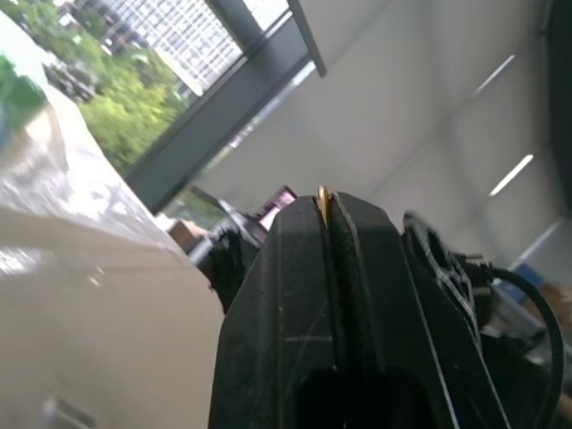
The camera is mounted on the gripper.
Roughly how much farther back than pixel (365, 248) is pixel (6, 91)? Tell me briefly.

Pixel (6, 91) is farther by 36.1 cm.

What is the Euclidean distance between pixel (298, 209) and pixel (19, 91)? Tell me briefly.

Around 43.8 cm, point to point.

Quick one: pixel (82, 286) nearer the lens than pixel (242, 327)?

no

